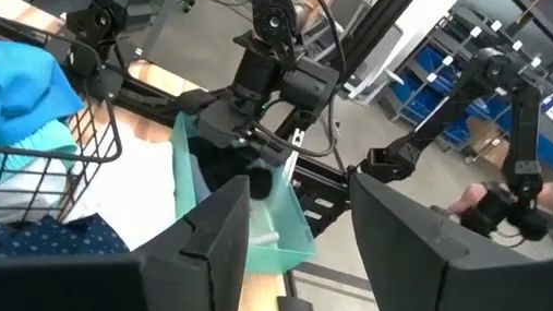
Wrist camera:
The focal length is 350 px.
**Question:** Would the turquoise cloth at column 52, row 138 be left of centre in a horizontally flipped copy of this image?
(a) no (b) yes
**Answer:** (a)

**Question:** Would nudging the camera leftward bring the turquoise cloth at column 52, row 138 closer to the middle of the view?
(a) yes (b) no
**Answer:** (a)

